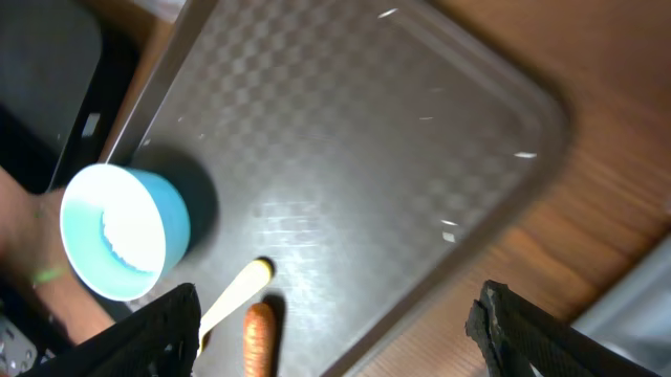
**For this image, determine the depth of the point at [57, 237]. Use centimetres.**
Around 38.2 cm

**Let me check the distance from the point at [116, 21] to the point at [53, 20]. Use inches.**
Around 3.1 in

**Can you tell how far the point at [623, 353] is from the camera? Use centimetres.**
Around 17.6 cm

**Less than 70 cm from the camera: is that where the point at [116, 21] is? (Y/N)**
Y

